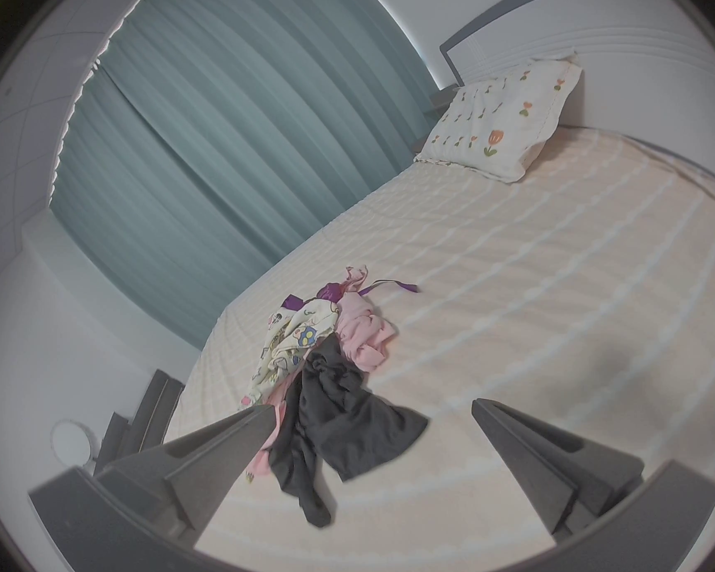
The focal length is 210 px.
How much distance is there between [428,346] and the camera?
11.57 inches

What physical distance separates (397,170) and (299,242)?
0.860 m

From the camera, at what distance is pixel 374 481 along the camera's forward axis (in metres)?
0.201

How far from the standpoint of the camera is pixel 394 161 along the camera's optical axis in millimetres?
1296

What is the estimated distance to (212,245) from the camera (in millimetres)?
1506

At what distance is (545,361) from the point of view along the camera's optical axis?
0.586ft

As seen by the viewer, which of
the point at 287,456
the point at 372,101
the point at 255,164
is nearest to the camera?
the point at 287,456

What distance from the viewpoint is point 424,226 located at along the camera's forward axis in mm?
516

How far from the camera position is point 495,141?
1.416 feet

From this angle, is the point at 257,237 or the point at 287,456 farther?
the point at 257,237

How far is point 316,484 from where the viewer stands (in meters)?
0.236

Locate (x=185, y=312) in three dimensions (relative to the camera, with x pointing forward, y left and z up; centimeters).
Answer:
(186.9, 178.1, -25.2)

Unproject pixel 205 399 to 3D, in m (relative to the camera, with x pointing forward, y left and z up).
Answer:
(0.654, 0.585, -0.421)

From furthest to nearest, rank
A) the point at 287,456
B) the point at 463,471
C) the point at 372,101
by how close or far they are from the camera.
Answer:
the point at 372,101 → the point at 287,456 → the point at 463,471

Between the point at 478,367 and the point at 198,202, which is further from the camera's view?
the point at 198,202

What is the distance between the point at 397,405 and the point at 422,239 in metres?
0.365

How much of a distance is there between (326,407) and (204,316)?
2.236 meters

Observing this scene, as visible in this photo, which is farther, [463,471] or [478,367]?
[478,367]

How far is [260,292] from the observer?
106.4 centimetres

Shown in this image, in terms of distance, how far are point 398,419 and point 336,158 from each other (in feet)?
4.671

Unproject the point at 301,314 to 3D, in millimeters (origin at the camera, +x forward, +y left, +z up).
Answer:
(407, 108, -55)

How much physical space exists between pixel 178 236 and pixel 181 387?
5.365 feet

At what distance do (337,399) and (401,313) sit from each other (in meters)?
0.180
